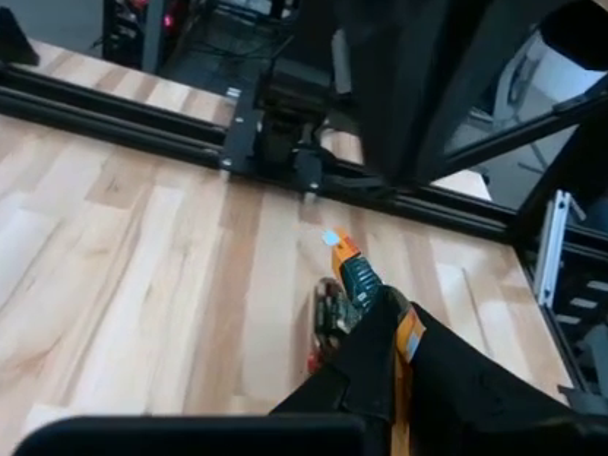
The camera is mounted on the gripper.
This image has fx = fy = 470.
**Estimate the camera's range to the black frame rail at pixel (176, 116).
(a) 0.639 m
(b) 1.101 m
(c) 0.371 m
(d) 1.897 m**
a

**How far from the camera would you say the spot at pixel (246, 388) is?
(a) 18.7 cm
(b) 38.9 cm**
b

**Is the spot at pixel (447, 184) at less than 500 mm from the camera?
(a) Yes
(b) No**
b

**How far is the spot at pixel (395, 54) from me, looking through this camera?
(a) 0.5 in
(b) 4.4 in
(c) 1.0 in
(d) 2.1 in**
b

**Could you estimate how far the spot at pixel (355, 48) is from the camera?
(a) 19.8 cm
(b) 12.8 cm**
b

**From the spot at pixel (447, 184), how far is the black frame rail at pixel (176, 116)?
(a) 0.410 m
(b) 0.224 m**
a

